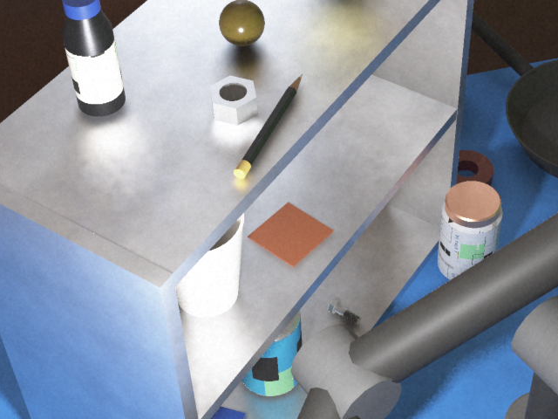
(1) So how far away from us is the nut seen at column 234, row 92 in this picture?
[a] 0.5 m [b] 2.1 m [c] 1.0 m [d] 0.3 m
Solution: [c] 1.0 m
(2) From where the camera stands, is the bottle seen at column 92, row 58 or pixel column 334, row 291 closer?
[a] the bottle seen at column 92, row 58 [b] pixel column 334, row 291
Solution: [a] the bottle seen at column 92, row 58
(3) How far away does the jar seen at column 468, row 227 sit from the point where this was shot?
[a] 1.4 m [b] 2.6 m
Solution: [a] 1.4 m
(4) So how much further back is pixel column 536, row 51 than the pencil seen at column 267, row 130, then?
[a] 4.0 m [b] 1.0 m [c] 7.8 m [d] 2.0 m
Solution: [b] 1.0 m
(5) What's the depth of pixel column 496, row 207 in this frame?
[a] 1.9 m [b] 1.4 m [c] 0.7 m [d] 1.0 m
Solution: [b] 1.4 m
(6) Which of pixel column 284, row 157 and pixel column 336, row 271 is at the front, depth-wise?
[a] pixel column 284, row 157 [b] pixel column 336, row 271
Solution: [a] pixel column 284, row 157
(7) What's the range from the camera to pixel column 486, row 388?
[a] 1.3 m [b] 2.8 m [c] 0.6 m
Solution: [a] 1.3 m
